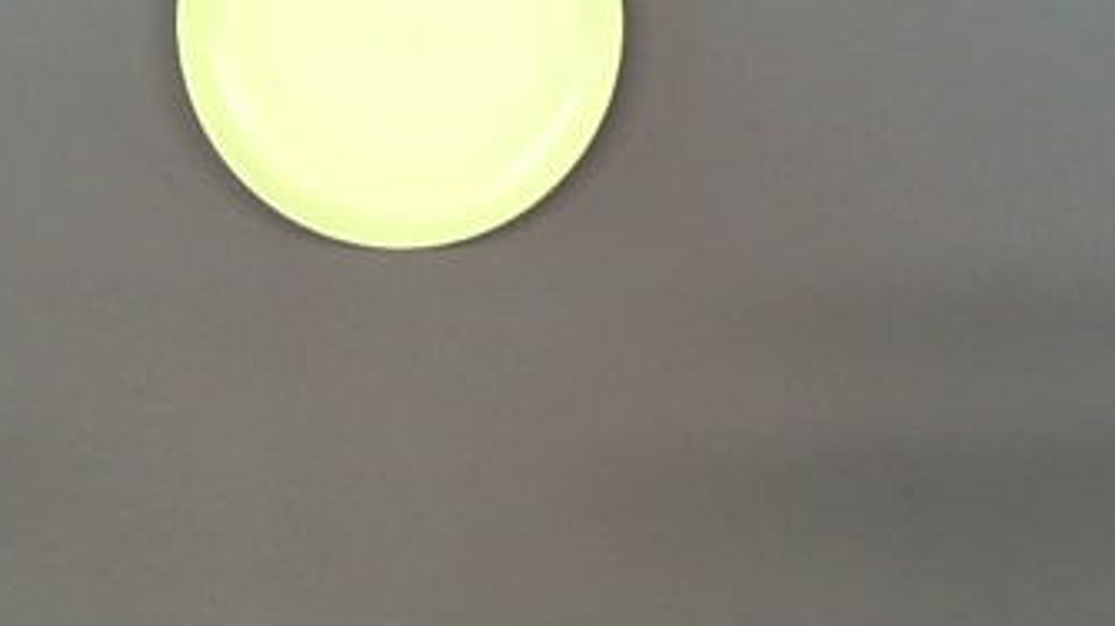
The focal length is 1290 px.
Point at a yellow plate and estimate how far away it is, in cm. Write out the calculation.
Location: (401, 24)
Endpoints: (178, 23), (624, 23)
Span in the image = 624 − 178 = 446 px
Actual span ≈ 18.5 cm
Distance from the camera = focal length × actual span / span in the image = 1290 × 18.5 / 446 = 53.5 cm
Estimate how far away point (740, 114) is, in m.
0.552
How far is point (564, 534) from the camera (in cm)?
58.3
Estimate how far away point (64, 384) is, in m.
0.578
